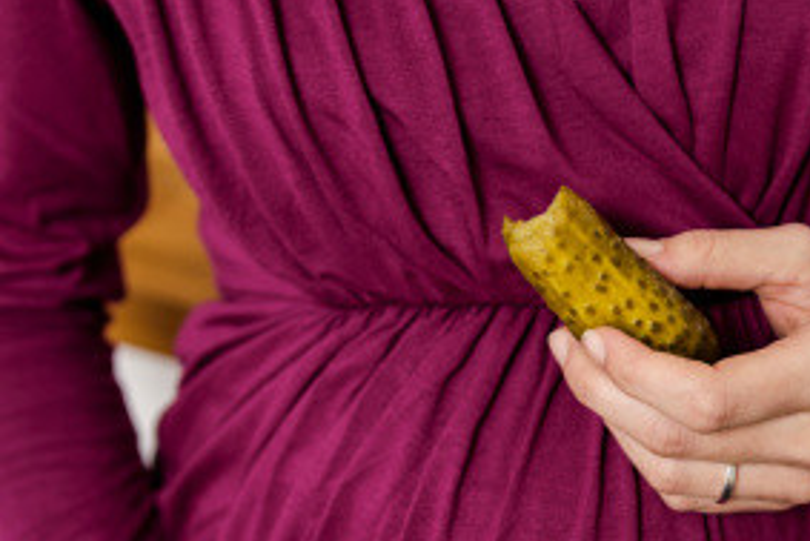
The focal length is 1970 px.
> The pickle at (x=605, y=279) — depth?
62 cm
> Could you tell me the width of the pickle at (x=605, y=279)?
3 cm
